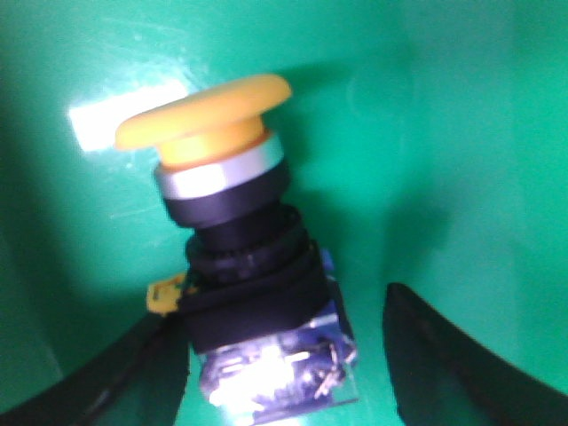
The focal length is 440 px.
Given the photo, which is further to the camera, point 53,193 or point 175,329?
point 53,193

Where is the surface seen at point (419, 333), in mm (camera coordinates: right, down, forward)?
(28, 26, 88)

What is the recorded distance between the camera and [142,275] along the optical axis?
125mm

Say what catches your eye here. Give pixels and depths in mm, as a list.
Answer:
- button (225,231): 91 mm

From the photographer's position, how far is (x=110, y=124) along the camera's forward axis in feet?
0.37

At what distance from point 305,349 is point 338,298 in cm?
1.4

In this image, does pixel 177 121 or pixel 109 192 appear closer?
pixel 177 121

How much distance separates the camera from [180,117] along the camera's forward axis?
81mm

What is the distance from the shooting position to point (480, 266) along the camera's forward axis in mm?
130

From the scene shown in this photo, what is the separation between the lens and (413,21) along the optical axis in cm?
11.2

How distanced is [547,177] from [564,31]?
38 millimetres

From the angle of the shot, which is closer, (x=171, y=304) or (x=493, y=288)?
(x=171, y=304)

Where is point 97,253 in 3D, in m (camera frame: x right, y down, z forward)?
(-0.051, 0.014, 0.123)

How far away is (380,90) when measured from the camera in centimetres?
11.5

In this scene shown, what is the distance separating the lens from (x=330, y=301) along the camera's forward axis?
0.325 ft

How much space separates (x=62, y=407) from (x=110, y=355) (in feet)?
0.05

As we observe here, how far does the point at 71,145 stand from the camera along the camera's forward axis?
114 millimetres

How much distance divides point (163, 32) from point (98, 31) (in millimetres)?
16
